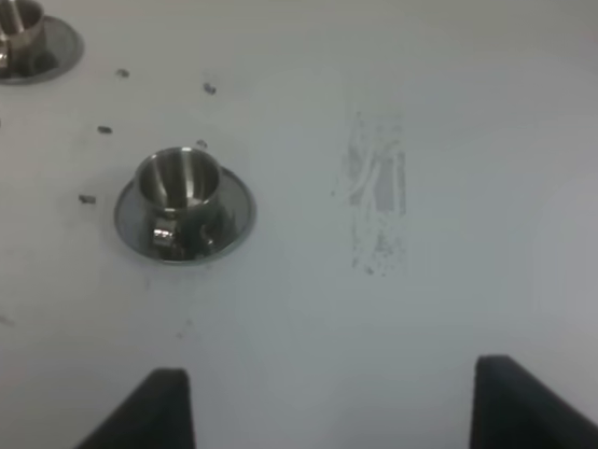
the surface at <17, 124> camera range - 52.2 cm
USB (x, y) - USB not found
